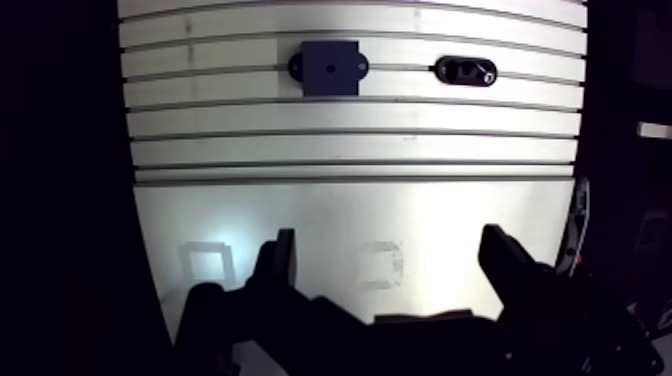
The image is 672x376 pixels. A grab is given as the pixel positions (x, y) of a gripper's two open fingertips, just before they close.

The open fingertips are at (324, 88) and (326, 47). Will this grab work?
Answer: No

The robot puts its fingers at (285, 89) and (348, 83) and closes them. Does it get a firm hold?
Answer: No

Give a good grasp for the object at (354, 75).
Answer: [[297, 68], [362, 67]]

